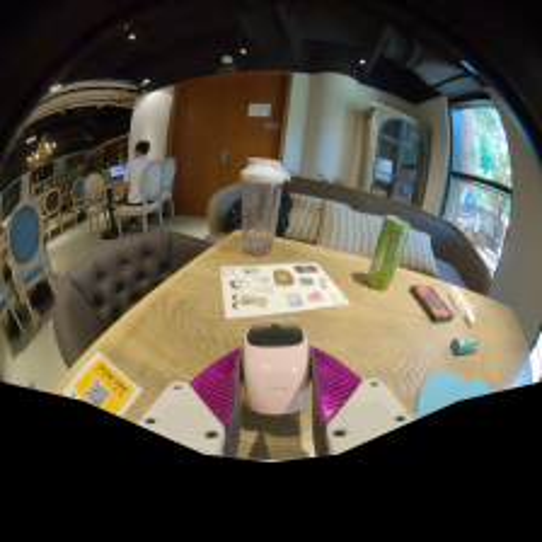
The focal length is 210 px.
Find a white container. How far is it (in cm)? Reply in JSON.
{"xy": [262, 180], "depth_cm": 39.8}
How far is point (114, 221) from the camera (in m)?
2.408
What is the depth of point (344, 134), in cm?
226.6
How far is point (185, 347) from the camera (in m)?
0.248
